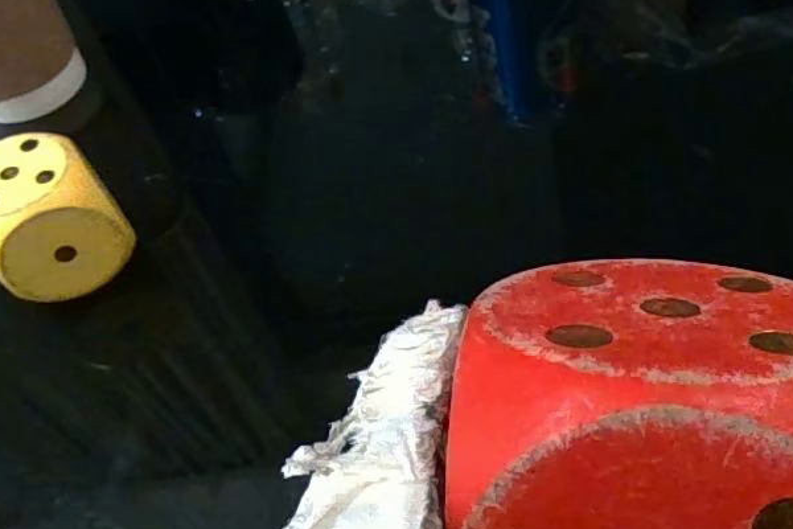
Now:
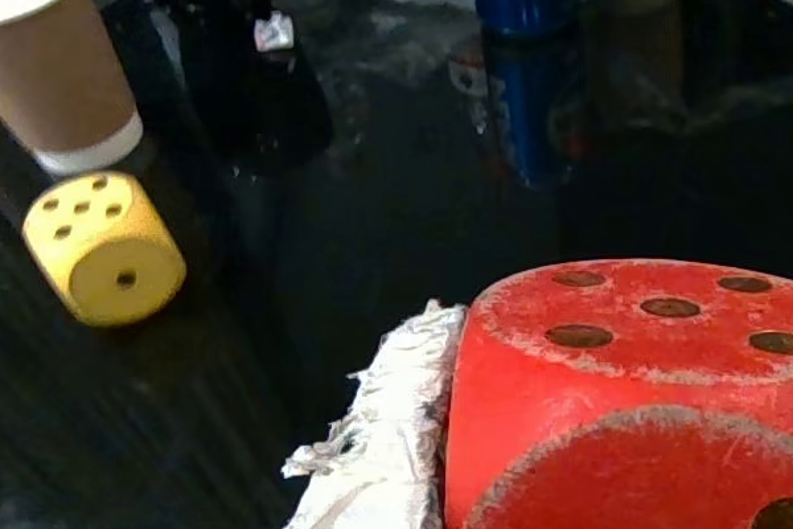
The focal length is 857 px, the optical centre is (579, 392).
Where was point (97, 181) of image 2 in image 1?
[26, 142]
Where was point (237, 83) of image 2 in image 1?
[192, 12]
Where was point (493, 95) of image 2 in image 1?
[477, 25]
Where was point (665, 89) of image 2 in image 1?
[667, 21]
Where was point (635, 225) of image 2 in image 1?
[633, 181]
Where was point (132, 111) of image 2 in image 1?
[72, 52]
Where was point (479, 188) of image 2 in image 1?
[460, 138]
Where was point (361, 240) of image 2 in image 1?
[330, 199]
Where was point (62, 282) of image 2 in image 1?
out of view
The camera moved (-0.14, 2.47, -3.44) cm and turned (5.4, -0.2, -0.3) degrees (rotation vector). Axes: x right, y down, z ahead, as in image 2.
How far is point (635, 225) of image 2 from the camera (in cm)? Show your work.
Same point in image 1: (633, 181)
Lens distortion: small
Without the rotation = (633, 181) rotated by (-5.4, 0.2, 0.3) degrees = (636, 265)
Disparity in y = 265 − 225 = 40 px
Pixels from centre = 265 − 392 = -127 px
Depth = (focal length × move down − pixels from centre × move ahead) ÷ disparity = (857 × 2.47 − (-127) × (-3.44)) ÷ 40 = (2116.79 − 436.88) ÷ 40 = 1679.91 ÷ 40 = 42.0 cm
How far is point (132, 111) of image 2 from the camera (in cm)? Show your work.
Same point in image 1: (72, 52)
Lens distortion: small
Without the rotation = (72, 52) rotated by (-5.4, 0.2, 0.3) degrees = (94, 140)
Disparity in x = 94 − 132 = -38 px
Pixels from centre = 94 − 579 = -485 px
Depth = (focal length × move right − pixels from centre × move ahead) ÷ disparity = (857 × (-0.14) − (-485) × (-3.44)) ÷ (-38) = (-119.98 − 1668.4) ÷ (-38) = -1788.38 ÷ (-38) = 47.1 cm
